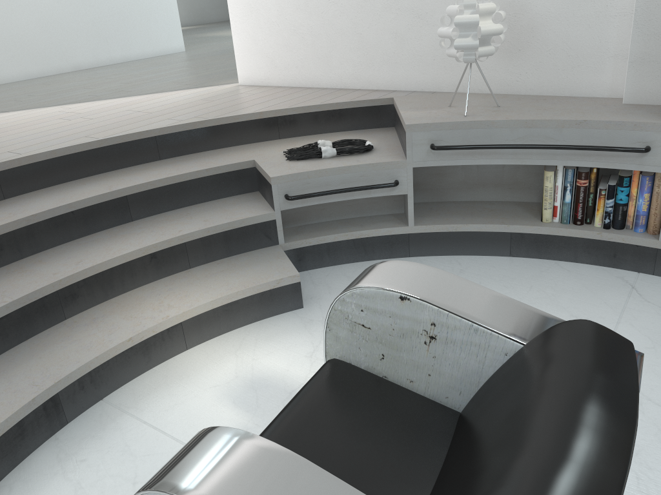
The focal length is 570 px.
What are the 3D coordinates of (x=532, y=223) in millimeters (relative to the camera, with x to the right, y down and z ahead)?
(985, -31, 2786)

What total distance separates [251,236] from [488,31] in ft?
4.71

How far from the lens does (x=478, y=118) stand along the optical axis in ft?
8.77

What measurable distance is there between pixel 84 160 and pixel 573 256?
246 cm

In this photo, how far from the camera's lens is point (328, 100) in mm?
3375

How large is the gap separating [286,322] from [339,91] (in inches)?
69.5

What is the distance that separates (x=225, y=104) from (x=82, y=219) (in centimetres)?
127

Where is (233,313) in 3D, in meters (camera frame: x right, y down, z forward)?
(-0.41, 0.35, 2.42)

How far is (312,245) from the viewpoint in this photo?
113 inches

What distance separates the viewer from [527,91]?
3067mm

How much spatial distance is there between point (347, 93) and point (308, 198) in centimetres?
109

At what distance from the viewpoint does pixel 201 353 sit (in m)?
2.30

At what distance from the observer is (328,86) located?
379 cm

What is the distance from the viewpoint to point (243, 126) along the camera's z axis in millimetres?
3238

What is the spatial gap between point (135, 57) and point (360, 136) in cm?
449

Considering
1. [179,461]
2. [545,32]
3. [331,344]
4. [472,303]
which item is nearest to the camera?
[179,461]

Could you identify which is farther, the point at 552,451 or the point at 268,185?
the point at 268,185

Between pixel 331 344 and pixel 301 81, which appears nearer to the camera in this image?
pixel 331 344

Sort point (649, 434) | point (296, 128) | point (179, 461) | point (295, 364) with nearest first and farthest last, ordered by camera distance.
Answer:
point (179, 461), point (649, 434), point (295, 364), point (296, 128)

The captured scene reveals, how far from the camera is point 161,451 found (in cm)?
182

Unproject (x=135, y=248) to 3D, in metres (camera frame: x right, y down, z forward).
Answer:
(-0.84, 0.08, 2.46)

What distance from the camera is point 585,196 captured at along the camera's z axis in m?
2.67

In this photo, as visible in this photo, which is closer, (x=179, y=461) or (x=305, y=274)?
(x=179, y=461)
